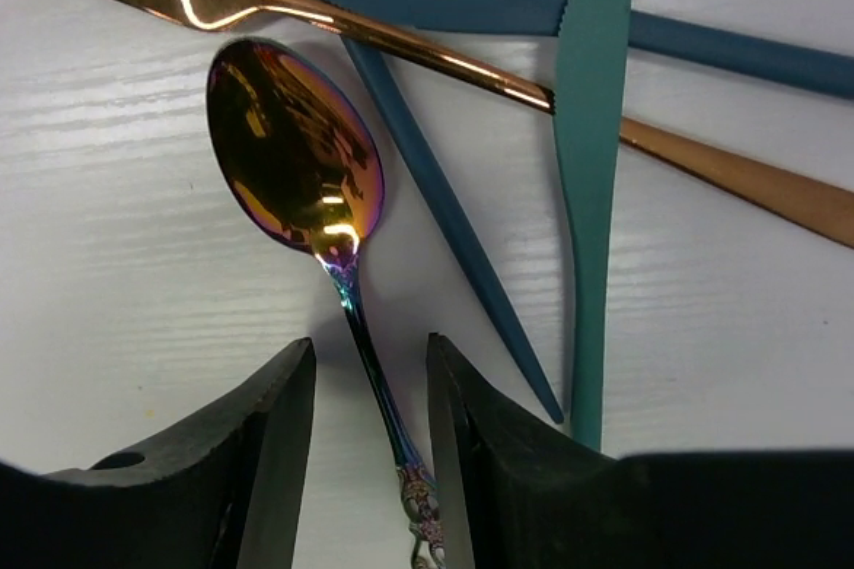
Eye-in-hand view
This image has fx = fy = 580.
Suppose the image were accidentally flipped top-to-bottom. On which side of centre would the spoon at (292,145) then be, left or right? Left.
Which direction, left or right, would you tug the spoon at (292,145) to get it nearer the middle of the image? Right.
